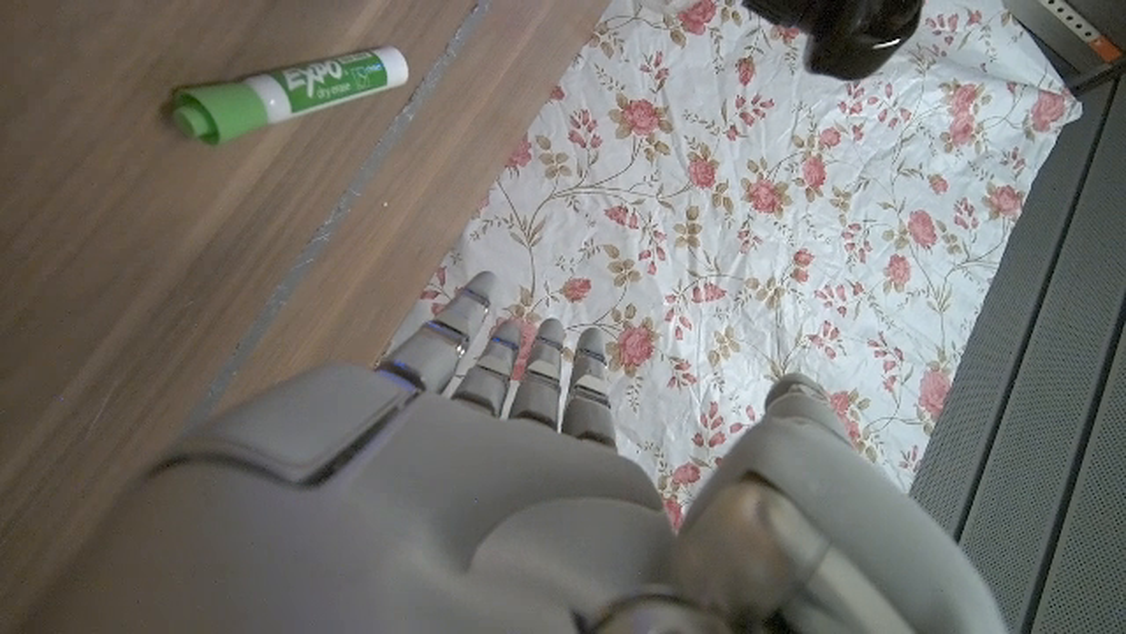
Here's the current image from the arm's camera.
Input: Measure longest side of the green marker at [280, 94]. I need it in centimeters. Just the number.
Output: 11.5
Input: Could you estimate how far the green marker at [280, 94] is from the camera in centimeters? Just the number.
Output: 16.9
